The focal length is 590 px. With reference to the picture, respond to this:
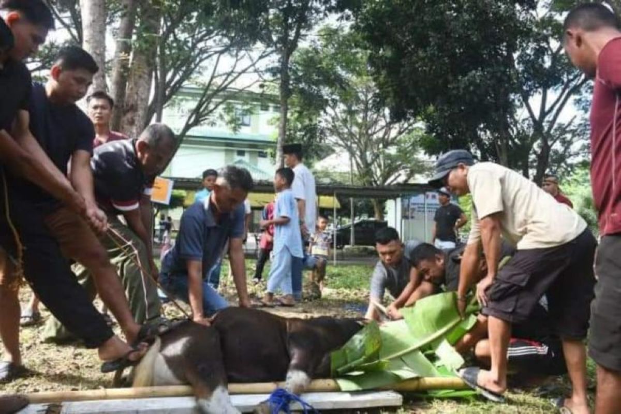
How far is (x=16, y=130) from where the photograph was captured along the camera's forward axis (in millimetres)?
3471

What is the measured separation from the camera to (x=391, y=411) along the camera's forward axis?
351 centimetres

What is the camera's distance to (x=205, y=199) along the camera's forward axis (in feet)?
15.4

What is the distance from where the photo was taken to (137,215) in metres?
4.69

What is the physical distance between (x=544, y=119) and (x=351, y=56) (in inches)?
253

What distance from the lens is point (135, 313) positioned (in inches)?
176

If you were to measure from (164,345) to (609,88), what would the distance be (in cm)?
268

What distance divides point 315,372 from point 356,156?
2643cm

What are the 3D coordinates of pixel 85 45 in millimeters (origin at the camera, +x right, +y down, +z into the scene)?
(-2583, -1847, 6742)

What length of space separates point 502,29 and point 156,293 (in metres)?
11.8

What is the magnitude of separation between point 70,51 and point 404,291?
324cm

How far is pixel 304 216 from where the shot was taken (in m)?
8.20

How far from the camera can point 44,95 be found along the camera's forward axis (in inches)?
152

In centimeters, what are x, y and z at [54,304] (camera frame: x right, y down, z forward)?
(-151, 58, 347)

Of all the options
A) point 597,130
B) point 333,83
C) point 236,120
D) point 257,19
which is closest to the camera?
point 597,130

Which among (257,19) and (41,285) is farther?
(257,19)

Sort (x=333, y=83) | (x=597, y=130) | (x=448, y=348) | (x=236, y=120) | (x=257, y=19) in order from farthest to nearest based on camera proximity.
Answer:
(x=236, y=120) → (x=333, y=83) → (x=257, y=19) → (x=448, y=348) → (x=597, y=130)

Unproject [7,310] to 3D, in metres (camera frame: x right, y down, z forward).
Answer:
(-1.97, 0.67, 3.82)

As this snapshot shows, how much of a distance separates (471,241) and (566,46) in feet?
5.30

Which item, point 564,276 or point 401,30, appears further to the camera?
point 401,30

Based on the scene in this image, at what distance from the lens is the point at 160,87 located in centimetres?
1541

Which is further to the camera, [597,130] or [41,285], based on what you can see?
[41,285]

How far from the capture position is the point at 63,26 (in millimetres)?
14664
